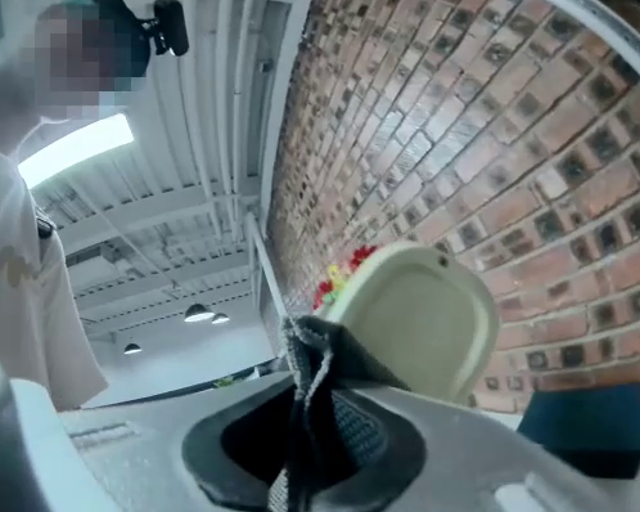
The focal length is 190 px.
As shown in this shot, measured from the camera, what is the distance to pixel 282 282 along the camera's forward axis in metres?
2.109

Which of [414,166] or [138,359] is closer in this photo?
[414,166]

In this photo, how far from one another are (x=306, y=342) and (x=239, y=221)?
8.055ft

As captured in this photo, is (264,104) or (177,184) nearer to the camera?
(264,104)

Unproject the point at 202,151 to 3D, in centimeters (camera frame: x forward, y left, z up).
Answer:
(124.9, 87.3, 81.2)

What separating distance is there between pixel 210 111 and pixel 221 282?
3.658 m

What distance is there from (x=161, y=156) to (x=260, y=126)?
100.7 cm

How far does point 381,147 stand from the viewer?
54.4cm

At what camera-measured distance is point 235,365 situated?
3.945 metres

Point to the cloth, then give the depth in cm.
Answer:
(311,420), 7.6 cm

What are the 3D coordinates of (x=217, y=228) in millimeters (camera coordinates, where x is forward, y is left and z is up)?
(2165, 1224, 350)

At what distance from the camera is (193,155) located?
1.630 m

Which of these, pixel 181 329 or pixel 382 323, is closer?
pixel 382 323

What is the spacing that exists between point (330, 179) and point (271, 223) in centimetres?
122.3

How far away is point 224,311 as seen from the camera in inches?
171.86

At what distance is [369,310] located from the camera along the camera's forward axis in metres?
0.106

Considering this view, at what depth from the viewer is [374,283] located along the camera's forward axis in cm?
10.6

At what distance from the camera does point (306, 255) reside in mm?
1285
